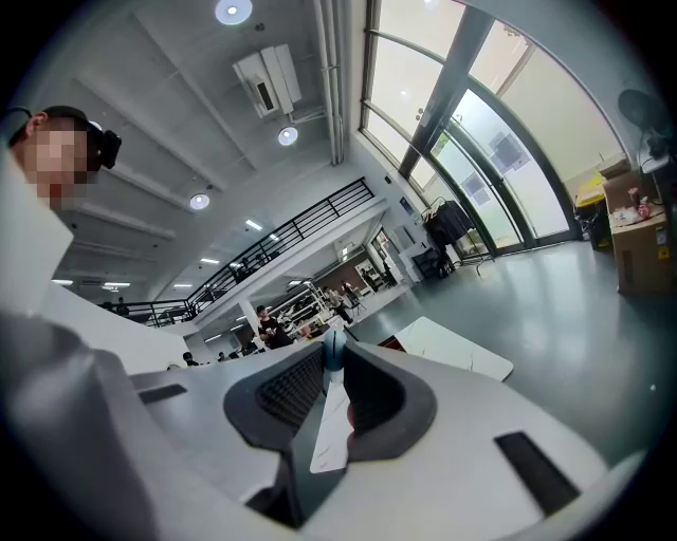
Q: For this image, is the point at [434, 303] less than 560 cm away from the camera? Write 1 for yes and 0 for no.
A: 1
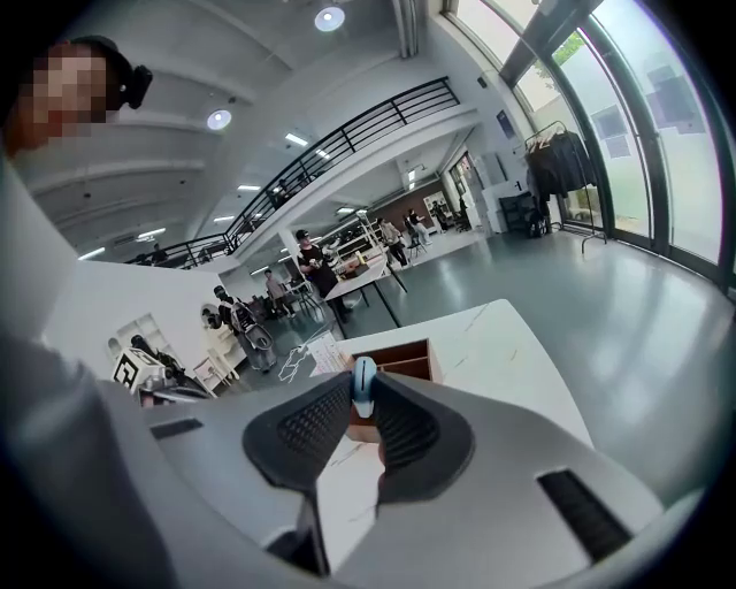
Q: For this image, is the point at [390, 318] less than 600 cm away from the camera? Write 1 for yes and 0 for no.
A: 1
